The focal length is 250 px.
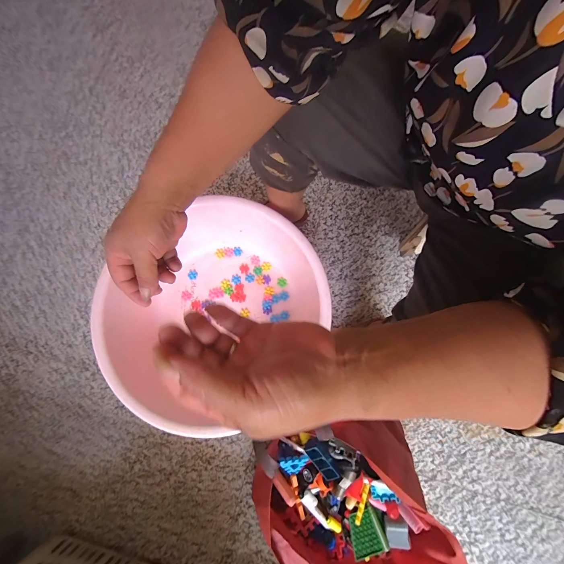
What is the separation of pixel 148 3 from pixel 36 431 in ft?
4.60

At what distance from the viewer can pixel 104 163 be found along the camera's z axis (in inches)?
30.48

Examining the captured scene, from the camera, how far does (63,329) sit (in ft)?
2.23

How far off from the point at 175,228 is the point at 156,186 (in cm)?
5.1

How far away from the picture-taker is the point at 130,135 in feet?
2.58

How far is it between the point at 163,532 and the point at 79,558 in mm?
169

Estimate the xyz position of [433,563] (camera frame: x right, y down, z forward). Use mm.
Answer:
(265, 492, 431)

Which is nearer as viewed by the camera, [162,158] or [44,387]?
[162,158]

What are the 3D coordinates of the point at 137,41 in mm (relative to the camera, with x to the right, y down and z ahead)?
(-499, -830, 852)

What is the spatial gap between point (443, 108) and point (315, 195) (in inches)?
21.40

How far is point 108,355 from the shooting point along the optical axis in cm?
53.1

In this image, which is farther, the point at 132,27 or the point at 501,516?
the point at 132,27

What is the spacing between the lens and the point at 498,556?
0.61m

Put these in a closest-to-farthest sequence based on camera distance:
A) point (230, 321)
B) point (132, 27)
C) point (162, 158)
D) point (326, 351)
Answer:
point (326, 351) → point (230, 321) → point (162, 158) → point (132, 27)

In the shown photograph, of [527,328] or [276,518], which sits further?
[276,518]

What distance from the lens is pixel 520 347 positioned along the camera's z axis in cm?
16.8

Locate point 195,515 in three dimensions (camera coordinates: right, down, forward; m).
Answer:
(-0.216, 0.585, 0.618)

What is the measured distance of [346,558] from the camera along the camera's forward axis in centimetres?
43.0

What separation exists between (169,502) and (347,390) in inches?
29.57

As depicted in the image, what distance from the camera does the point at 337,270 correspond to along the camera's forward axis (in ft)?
2.30

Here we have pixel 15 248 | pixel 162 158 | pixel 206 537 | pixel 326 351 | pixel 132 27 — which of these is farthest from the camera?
pixel 132 27

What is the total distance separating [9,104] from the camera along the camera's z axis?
2.681 feet

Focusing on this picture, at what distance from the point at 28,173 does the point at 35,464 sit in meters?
0.83
